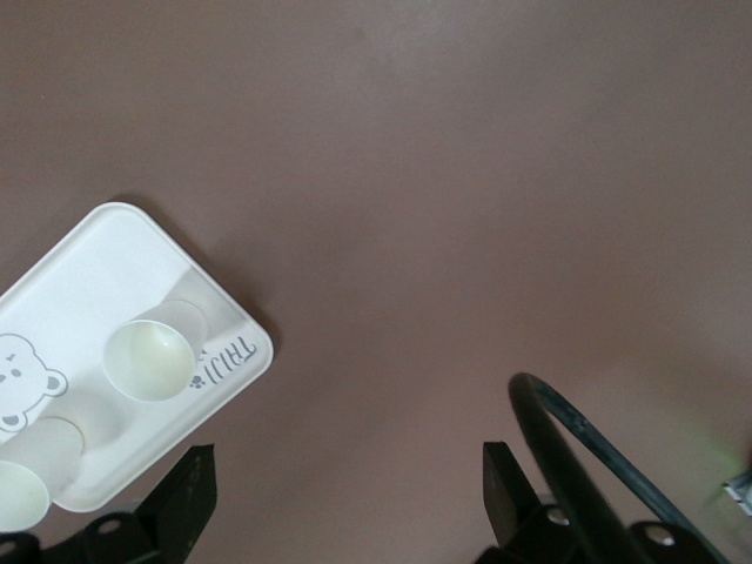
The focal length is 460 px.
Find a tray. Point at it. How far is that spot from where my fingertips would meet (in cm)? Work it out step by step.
Where the fingertips would meet: pixel (348, 449), depth ≈ 16.4 cm
Tray: pixel (115, 264), depth ≈ 42.6 cm
Forward = object depth - fingertip depth = 42.6 - 16.4 = 26.2 cm
Right of the fingertips ≈ -23.7 cm
Down from the fingertips ≈ -7.8 cm
Straight-line distance = sqrt(forward^2 + right^2 + down^2) = sqrt(26.2^2 + (-23.7)^2 + (-7.8)^2) = 36.2 cm
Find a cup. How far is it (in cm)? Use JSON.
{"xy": [40, 457], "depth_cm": 39.6}
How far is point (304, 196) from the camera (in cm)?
43.0
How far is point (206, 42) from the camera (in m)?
0.384
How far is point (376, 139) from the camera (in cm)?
42.1
